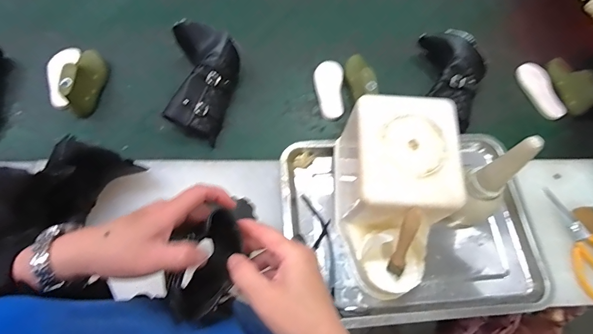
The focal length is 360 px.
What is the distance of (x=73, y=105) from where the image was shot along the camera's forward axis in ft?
2.23

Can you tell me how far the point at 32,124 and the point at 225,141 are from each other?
361 millimetres

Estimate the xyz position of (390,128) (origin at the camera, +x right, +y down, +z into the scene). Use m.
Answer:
(0.119, -0.049, 0.460)

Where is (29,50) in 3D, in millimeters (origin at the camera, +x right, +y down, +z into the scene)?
(-543, -236, 740)

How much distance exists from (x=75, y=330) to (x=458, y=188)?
397 mm

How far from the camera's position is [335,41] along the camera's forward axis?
3.004 ft

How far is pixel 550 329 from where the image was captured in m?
1.14

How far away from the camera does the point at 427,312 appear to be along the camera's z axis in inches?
20.30

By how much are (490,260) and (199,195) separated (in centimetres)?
47.7

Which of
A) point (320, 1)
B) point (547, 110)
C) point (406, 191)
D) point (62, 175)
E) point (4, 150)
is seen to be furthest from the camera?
point (320, 1)

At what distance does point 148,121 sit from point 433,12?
74.5cm

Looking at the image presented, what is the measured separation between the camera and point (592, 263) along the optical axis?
1.877 ft

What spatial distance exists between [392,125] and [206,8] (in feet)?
1.82

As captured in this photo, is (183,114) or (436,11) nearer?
(183,114)

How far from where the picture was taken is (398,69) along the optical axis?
0.81m

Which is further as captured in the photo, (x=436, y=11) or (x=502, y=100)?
(x=436, y=11)

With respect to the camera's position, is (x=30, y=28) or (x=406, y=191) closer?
(x=406, y=191)

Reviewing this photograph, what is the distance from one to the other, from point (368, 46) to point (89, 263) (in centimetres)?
82.3

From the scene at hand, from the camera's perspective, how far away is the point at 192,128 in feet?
2.17

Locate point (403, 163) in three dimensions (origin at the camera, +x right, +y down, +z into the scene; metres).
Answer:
(0.131, -0.004, 0.447)

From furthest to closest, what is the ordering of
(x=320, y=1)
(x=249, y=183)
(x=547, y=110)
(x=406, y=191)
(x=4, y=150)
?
(x=320, y=1)
(x=547, y=110)
(x=4, y=150)
(x=249, y=183)
(x=406, y=191)

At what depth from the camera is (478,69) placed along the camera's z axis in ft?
2.37

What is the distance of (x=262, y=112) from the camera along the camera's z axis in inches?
28.74
